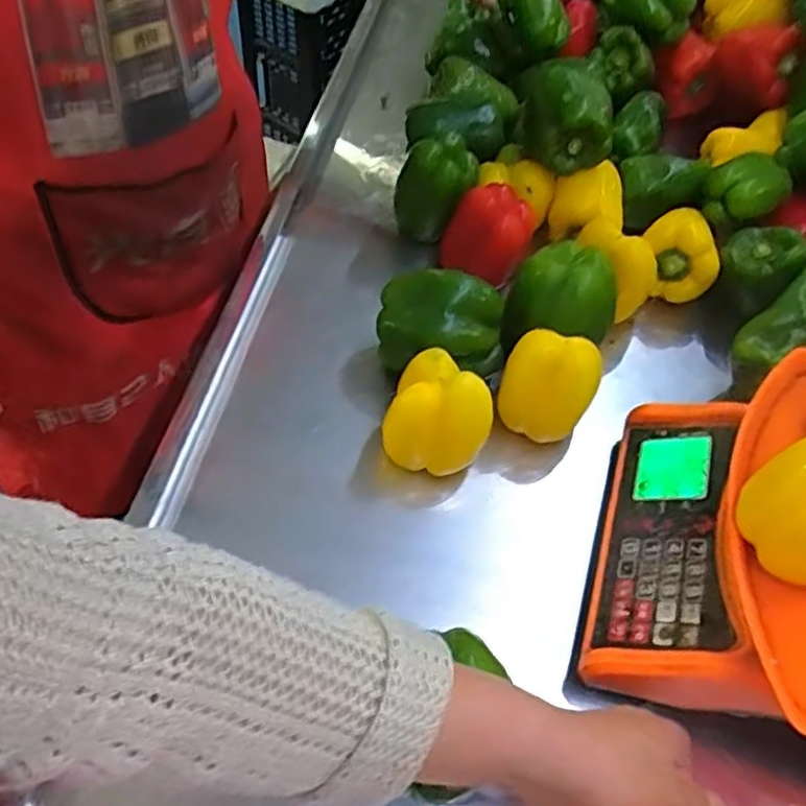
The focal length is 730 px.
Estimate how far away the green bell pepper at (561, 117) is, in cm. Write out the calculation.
Edge pixels: (567, 58), (567, 175)
Actual size ≈ 11.2 cm
Apparent size = 175 - 58 = 117 px
Distance from the camera = focal length * actual size / apparent size = 730 * 11.2 / 117 = 69.9 cm
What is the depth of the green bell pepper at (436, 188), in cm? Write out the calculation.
Edge pixels: (461, 137), (399, 232)
Actual size ≈ 11.3 cm
Apparent size = sqrt((461 - 399)^2 + (232 - 137)^2) = 113 px
Distance from the camera = focal length * actual size / apparent size = 730 * 11.3 / 113 = 73.0 cm
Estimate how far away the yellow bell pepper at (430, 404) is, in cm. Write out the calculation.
Edge pixels: (449, 355), (395, 465)
Actual size ≈ 9.8 cm
Apparent size = sqrt((449 - 395)^2 + (465 - 355)^2) = 123 px
Distance from the camera = focal length * actual size / apparent size = 730 * 9.8 / 123 = 58.2 cm
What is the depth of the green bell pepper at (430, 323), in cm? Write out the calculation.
Edge pixels: (376, 321), (501, 321)
Actual size ≈ 11.1 cm
Apparent size = 501 - 376 = 125 px
Distance from the camera = focal length * actual size / apparent size = 730 * 11.1 / 125 = 64.8 cm
